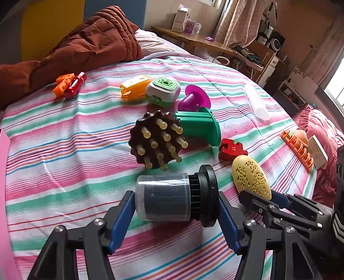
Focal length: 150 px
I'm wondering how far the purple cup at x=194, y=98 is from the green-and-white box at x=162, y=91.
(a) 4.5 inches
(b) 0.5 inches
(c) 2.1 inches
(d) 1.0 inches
c

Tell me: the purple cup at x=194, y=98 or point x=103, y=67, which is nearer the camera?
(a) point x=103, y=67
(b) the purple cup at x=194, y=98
b

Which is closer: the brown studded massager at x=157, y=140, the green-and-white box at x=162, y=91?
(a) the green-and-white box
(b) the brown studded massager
b

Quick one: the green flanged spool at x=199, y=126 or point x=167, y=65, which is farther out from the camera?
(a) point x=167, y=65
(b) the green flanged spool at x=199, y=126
a

